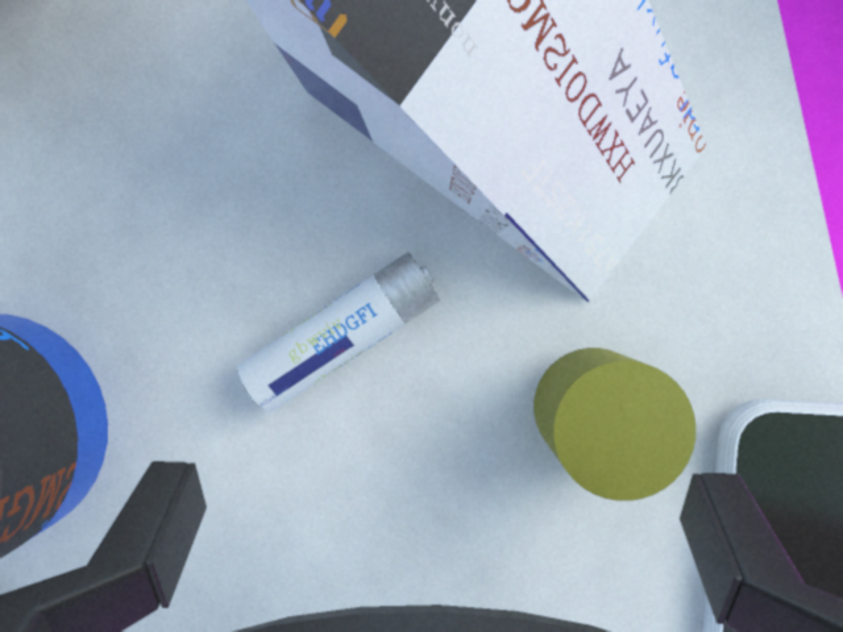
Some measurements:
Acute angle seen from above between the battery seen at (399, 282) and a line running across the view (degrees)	33
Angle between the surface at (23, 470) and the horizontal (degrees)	90
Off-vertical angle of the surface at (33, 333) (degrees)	0
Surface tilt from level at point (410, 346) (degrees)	0
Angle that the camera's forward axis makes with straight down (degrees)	3
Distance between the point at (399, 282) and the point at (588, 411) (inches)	2
